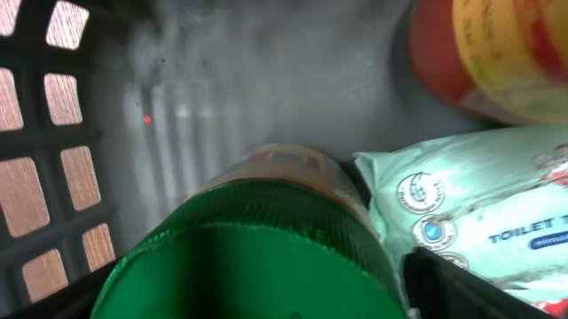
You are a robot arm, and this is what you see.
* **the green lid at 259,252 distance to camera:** 0.050 m
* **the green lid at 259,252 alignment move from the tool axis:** Left: 0.003 m; up: 0.036 m
